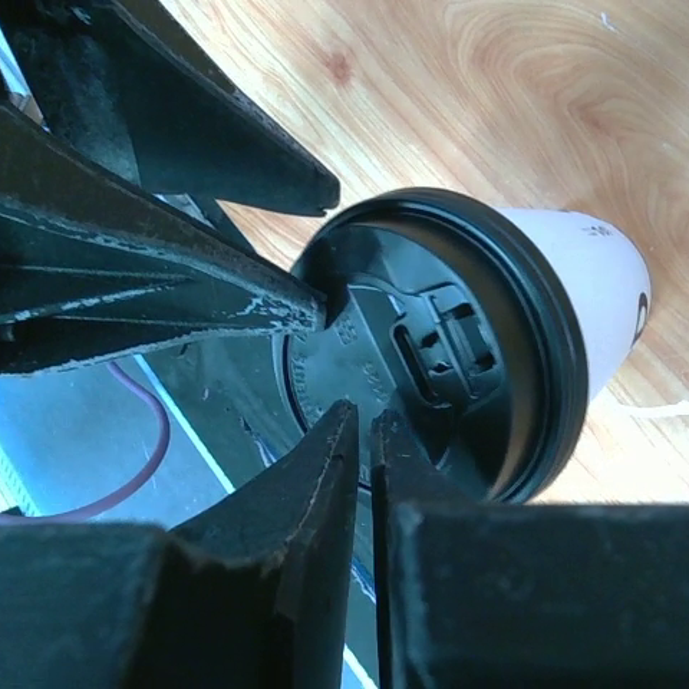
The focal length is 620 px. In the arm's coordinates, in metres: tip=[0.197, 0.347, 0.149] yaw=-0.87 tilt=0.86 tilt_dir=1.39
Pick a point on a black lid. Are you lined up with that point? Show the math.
Black lid: at (447, 345)
Going straight down, the gripper lands at: (571, 319)
Error right in the picture ≈ 0.019 m, after correcting for the viewing angle (in raw pixels, the point is left of the landing spot)
Error up in the picture ≈ 0.019 m, after correcting for the viewing angle (in raw pixels, the point is below the landing spot)
Picture right, in the arm's axes = (cos(yaw), sin(yaw)) = (cos(-0.87), sin(-0.87)) = (0.645, -0.764)
Picture up, in the arm's axes = (-sin(yaw), cos(yaw)) = (0.764, 0.645)
Move = error right * picture right + error up * picture up = 0.019 * (0.645, -0.764) + 0.019 * (0.764, 0.645) = (0.027, -0.002) m
Goal = tip + move = (0.197, 0.347) + (0.027, -0.002) = (0.224, 0.345) m
Length of the move = sqrt(0.027^2 + (-0.002)^2) = 0.027 m
Lined up (within 0.02 m)? 0.027 >= 0.02, so no
